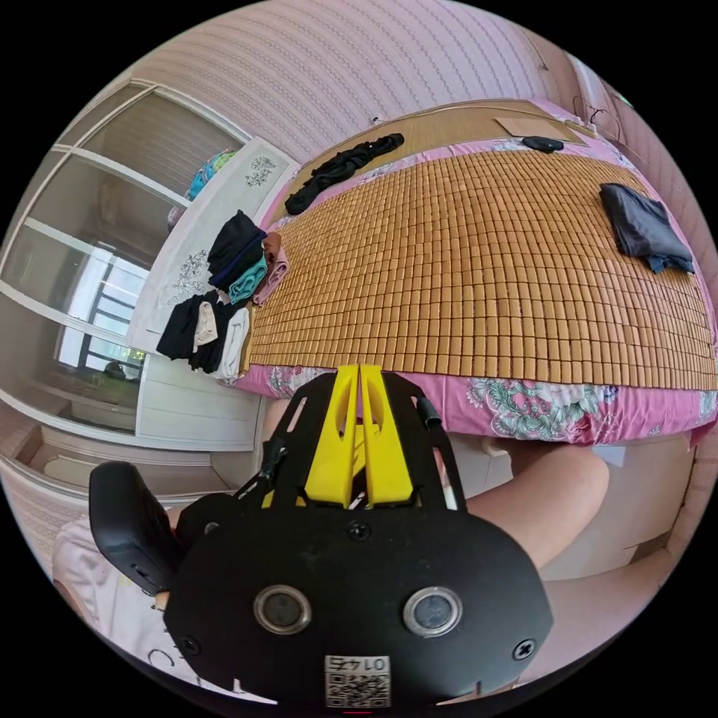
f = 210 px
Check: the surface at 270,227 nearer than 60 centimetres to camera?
no
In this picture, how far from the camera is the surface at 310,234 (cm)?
78.4
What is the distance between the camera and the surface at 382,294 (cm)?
50.2
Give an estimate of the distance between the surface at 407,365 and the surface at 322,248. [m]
0.567
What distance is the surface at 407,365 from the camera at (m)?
0.420
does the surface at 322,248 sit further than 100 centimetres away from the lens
no
